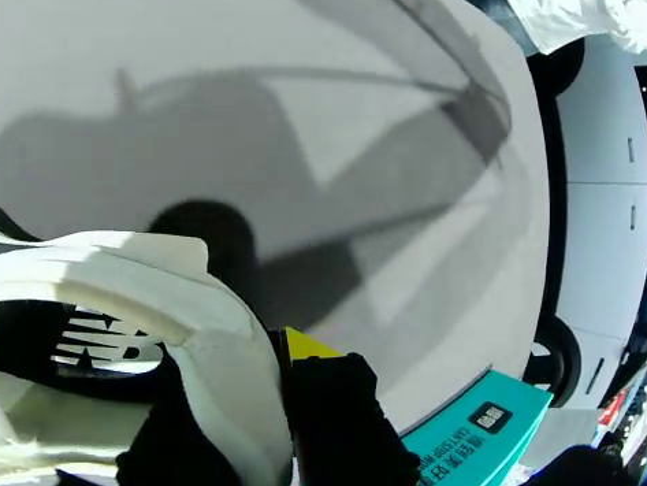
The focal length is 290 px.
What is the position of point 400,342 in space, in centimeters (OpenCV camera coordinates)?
(7.9, 10.0, 27.4)

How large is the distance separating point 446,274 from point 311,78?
0.779 feet

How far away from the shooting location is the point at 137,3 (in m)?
0.12

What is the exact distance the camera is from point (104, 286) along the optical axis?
2.28 inches

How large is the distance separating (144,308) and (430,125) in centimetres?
29.0

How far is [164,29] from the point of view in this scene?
13.7 cm

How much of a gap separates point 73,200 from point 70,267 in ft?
0.38

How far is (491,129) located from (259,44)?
0.33m

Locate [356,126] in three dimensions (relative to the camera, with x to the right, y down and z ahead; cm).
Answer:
(2.9, -9.3, 22.0)

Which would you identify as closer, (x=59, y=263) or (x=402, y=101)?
(x=59, y=263)

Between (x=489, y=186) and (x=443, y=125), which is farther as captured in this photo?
(x=489, y=186)

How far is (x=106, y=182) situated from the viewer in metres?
0.14

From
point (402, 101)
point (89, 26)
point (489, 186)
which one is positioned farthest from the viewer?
point (489, 186)

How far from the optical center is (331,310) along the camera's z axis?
0.23 meters

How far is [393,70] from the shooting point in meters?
0.24

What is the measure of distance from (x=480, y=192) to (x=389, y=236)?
0.557ft

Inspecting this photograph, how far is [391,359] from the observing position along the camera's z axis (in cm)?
27.2

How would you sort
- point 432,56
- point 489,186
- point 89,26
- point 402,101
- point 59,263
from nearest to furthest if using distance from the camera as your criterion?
point 59,263 → point 89,26 → point 402,101 → point 432,56 → point 489,186

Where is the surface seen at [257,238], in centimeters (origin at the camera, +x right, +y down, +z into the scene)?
(-4.4, -0.3, 19.0)

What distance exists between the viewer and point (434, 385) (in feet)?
1.07

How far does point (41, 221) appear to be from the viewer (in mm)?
116

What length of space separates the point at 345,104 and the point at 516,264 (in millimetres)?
394

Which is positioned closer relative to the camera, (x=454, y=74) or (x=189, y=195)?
(x=189, y=195)
